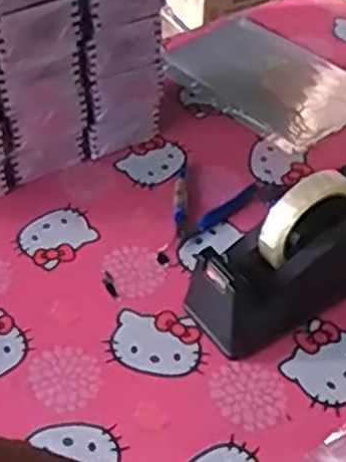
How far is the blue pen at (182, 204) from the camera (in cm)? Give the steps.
Edges: (181, 166), (181, 237)
Physical size parallel to the image plane ≈ 7.8 cm
Size in the image = 237 - 166 = 71 px
Focal length ≈ 740 px
Distance from the camera = focal length × physical size / size in the image = 740 × 7.8 / 71 = 81.3 cm
